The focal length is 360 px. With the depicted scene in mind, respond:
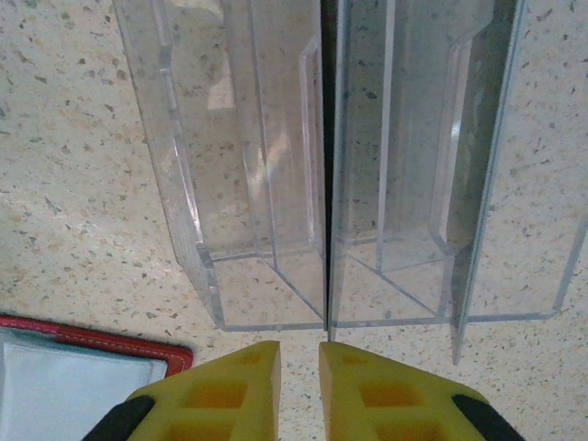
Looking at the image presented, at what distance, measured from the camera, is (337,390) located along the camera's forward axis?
0.214 ft

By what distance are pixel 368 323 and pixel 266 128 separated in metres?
0.11

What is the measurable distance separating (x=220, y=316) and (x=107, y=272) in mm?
51

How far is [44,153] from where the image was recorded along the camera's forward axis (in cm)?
12.2

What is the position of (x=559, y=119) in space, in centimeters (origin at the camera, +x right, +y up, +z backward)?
(10.9, 4.3, -14.7)

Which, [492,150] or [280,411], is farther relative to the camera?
[280,411]

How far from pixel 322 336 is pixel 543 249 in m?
0.12

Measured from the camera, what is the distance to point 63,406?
160 millimetres

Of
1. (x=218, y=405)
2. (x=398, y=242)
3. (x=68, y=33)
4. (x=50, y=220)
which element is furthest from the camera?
(x=398, y=242)

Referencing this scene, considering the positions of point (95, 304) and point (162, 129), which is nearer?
point (162, 129)

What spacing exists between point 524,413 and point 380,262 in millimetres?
178

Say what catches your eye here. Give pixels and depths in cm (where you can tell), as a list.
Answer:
- clear box [230, 230]
- credit card [329, 147]: 13.6 cm

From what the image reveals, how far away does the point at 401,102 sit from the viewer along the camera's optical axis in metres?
0.13

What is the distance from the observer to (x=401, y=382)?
0.07 metres

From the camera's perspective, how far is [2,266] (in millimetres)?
137

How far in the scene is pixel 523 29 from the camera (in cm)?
12.9

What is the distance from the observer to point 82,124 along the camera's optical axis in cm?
12.0

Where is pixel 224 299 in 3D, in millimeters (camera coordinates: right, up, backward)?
(-31, -34, -160)
